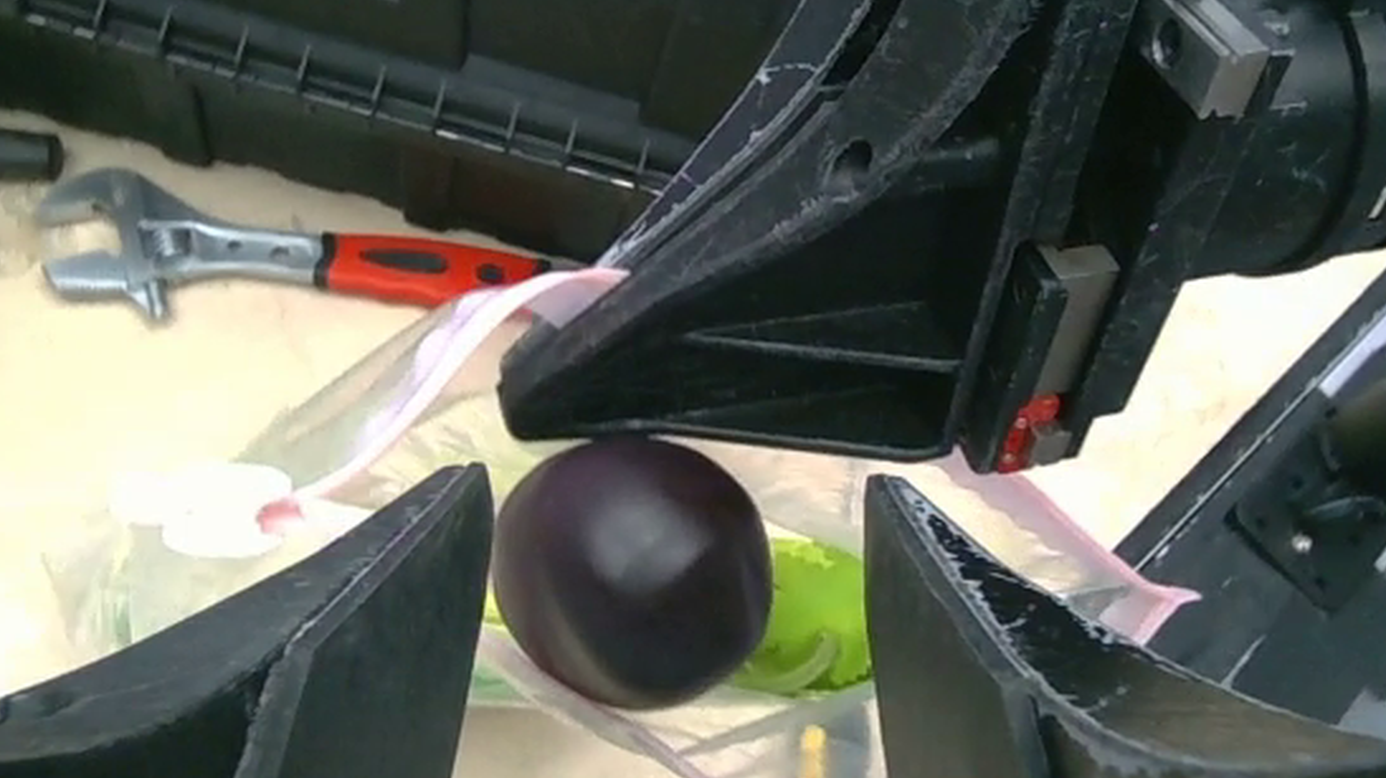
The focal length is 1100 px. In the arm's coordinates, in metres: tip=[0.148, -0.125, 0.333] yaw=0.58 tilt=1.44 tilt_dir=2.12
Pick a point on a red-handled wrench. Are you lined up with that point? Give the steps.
Red-handled wrench: at (181, 247)
Going straight down, the gripper lands at: (642, 560)
Error right in the image ≈ -0.173 m
Error up in the image ≈ 0.244 m
Image right, in the arm's axes = (cos(yaw), sin(yaw)) = (cos(0.58), sin(0.58)) = (0.836, 0.548)
Image up, in the arm's axes = (-sin(yaw), cos(yaw)) = (-0.548, 0.836)
Move = error right × image right + error up × image up = -0.173 × (0.836, 0.548) + 0.244 × (-0.548, 0.836) = (-0.278, 0.109) m
Goal = tip + move = (0.148, -0.125) + (-0.278, 0.109) = (-0.130, -0.016) m
Length of the move = √((-0.278)² + 0.109²) = 0.299 m
Lined up (within 0.02 m)? 0.299 ≥ 0.02, so no
